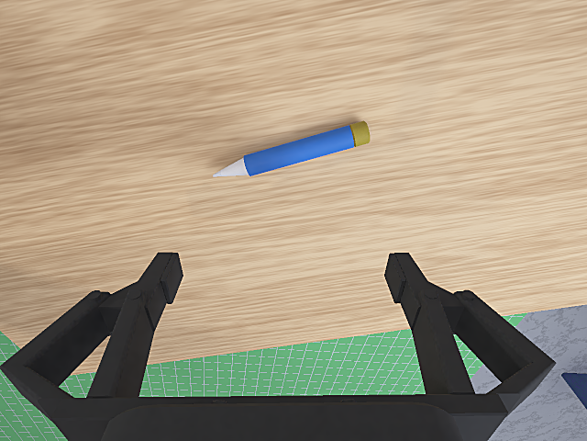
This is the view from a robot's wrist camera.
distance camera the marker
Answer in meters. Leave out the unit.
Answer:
0.19
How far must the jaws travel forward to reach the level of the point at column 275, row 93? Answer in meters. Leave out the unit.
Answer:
0.08
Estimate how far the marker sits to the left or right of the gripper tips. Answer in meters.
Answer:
right: 0.01
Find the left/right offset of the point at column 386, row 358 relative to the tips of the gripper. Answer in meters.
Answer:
right: 0.11
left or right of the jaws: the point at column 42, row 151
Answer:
left
